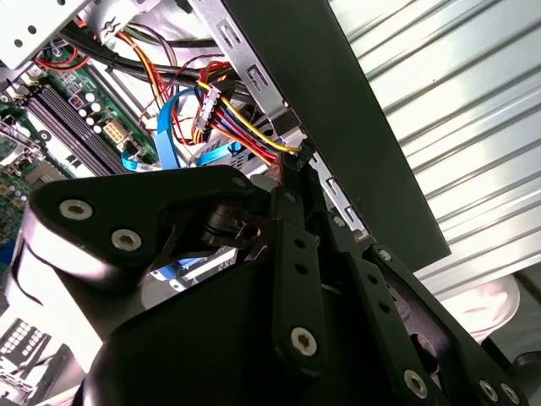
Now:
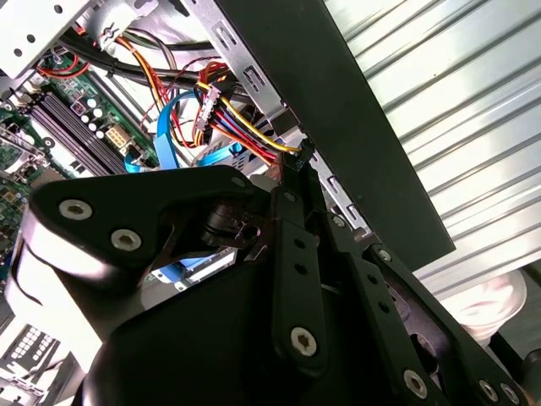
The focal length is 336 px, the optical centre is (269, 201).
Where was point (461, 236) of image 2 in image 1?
[455, 241]
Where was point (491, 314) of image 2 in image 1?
[485, 320]
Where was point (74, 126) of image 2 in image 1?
[71, 120]
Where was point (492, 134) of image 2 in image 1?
[488, 141]
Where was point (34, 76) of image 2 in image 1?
[32, 68]
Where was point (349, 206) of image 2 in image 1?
[347, 208]
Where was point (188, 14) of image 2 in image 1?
[190, 11]
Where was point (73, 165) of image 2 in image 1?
[69, 159]
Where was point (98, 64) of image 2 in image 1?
[98, 58]
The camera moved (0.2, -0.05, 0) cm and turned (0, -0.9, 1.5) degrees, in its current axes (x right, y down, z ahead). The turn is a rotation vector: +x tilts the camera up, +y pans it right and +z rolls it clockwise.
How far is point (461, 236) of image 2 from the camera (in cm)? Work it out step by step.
In image 1: (455, 241)
Lens distortion: small
Without the rotation = (455, 241) rotated by (0, 0.9, -1.5) degrees = (463, 236)
Parallax in x = 463 - 461 = 2 px, too small to triangulate
Depth ≈ 41.7 cm
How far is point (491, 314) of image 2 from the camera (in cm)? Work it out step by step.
In image 1: (485, 320)
Lens distortion: small
Without the rotation = (485, 320) rotated by (0, 0.9, -1.5) degrees = (496, 315)
Parallax in x = 496 - 491 = 5 px, too small to triangulate
Depth ≈ 64.5 cm
